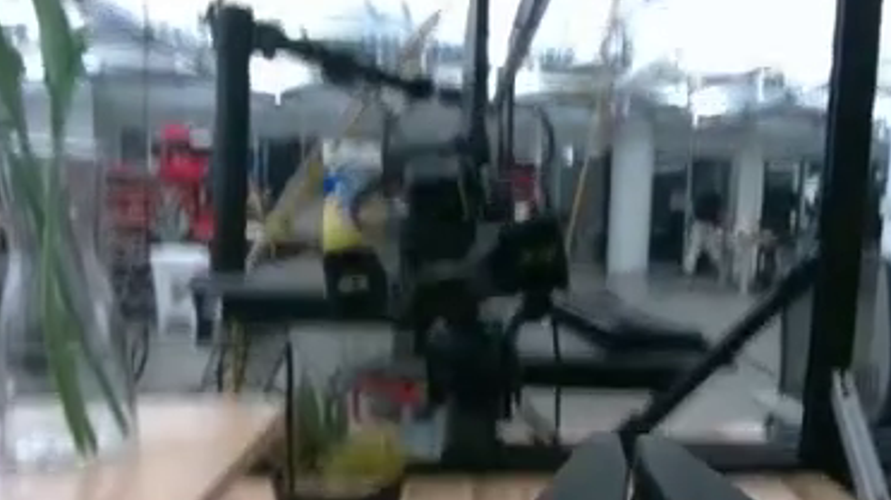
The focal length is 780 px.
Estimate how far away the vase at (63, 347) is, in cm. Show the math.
Actual span ≈ 14.7 cm
Opposite edges: (62, 151), (65, 467)
Span in pixels = √((65 - 62)² + (467 - 151)²) = 316 px
Distance = focal length × actual span / span in pixels = 780 × 14.7 / 316 = 36.3 cm
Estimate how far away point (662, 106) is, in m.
4.298
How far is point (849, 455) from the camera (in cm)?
74.8
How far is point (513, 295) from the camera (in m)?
0.623
